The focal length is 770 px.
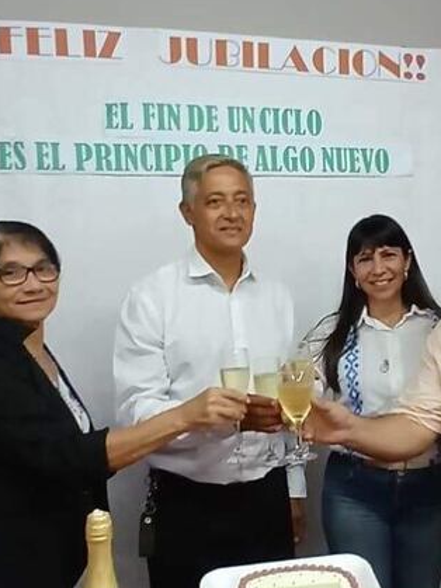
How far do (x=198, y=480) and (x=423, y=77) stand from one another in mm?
1646

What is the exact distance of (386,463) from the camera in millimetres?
1923

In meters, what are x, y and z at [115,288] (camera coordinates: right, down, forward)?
(-0.35, -0.02, 2.72)

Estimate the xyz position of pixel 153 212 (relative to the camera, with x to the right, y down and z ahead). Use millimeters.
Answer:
(-219, -275, 2707)

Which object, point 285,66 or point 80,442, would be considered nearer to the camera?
point 80,442

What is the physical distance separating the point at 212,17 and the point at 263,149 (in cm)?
101

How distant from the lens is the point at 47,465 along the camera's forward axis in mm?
1591

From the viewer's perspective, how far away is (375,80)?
2.75 metres

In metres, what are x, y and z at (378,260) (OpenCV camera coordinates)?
(0.47, -0.10, 2.23)

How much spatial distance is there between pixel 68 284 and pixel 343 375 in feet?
3.32

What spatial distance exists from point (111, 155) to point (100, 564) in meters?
1.84

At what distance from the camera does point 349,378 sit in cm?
226

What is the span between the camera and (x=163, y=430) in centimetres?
167

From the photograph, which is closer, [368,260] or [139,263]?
[368,260]

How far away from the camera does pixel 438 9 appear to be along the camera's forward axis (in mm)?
3542

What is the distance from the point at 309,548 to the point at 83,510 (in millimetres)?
1351

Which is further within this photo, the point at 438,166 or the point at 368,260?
the point at 438,166

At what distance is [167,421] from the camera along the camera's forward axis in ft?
5.49

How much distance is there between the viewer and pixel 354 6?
11.5 ft

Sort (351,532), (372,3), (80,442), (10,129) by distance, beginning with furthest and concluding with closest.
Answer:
(372,3) → (10,129) → (351,532) → (80,442)

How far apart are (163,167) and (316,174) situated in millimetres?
537

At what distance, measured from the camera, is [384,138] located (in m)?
2.77

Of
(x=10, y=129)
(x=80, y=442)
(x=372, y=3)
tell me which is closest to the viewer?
(x=80, y=442)
